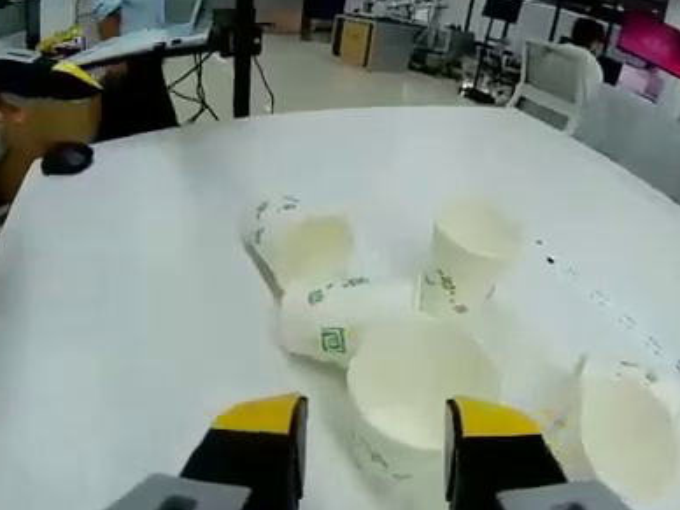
- the white round table at pixel (128, 297) depth from viewpoint: 28 centimetres
- camera depth of the cup walls at pixel (330, 339): 22 centimetres
- the surface at (584, 63) depth estimate: 141 centimetres
- camera depth of the surface at (521, 246): 25 centimetres
- the surface at (116, 209) distance to camera: 37 centimetres
- camera range gap the surface at (212, 233) over the surface at (279, 232): 8 centimetres
- the surface at (204, 477) distance from viewpoint: 7 centimetres
